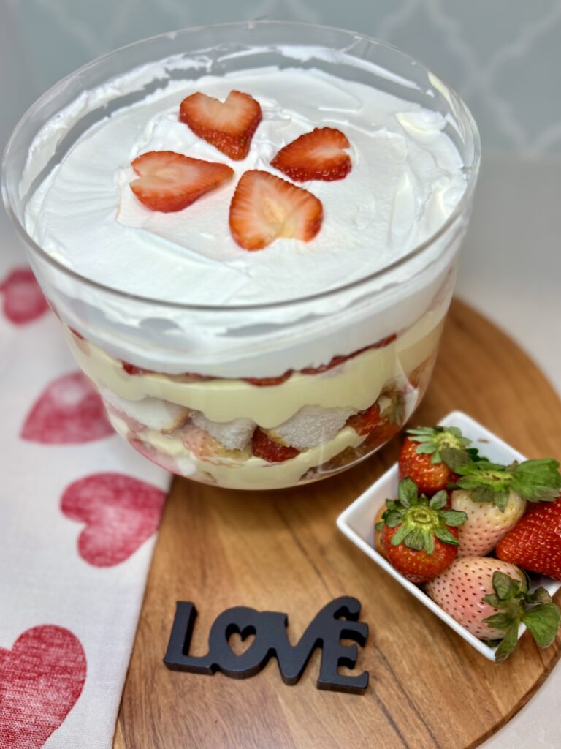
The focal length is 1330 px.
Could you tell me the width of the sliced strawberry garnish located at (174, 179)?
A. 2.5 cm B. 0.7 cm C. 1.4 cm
A. 2.5 cm
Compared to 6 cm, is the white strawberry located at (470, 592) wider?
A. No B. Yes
A. No
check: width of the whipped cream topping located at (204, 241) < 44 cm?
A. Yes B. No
A. Yes
